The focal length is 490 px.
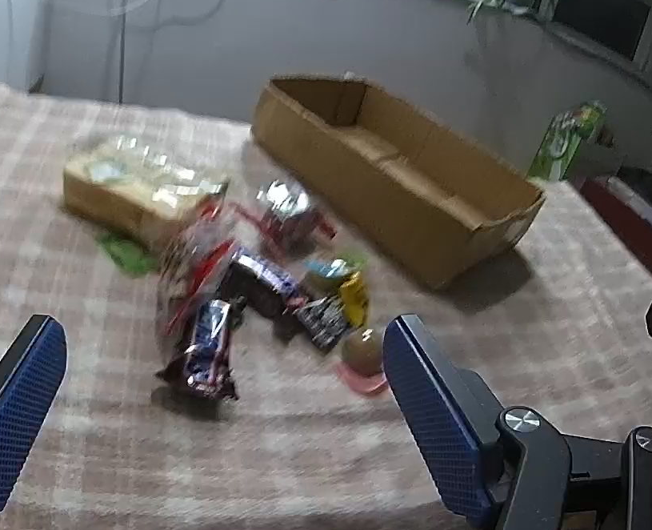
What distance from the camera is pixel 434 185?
51.1 centimetres

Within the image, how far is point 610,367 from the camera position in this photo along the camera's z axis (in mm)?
354

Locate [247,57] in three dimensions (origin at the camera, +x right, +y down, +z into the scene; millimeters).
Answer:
(-132, -368, 812)

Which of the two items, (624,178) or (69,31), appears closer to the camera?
(69,31)

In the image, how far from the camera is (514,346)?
34.2cm

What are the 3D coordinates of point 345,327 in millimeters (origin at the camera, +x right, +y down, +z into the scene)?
(12, 38, 297)

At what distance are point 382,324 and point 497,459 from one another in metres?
0.24

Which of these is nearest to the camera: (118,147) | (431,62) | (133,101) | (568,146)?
(118,147)

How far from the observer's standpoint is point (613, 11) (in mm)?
1692

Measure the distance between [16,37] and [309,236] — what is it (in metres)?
0.54

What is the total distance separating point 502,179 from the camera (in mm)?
462

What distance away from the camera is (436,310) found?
0.35m

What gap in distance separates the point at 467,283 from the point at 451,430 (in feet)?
1.02

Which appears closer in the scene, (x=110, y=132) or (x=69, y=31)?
(x=110, y=132)

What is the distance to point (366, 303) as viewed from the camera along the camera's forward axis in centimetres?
31.9

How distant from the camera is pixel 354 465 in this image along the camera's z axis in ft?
0.76

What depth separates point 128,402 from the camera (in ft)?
0.70

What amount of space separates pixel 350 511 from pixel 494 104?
3.183ft

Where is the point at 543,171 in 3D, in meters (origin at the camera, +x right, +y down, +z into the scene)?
(0.526, -0.199, 1.080)

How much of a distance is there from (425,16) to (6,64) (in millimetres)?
731

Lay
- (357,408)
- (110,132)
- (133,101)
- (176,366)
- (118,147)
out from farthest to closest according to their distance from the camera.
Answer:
(133,101), (110,132), (118,147), (357,408), (176,366)

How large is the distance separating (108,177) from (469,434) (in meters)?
0.28

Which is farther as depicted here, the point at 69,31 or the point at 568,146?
the point at 568,146
